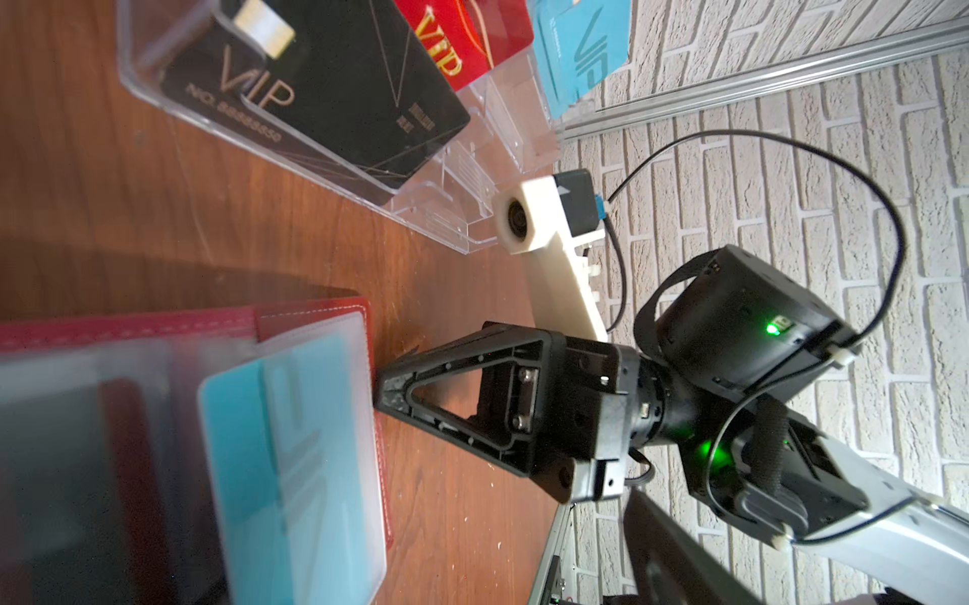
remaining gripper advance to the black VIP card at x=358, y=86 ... 0.06 m
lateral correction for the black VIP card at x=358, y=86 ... left
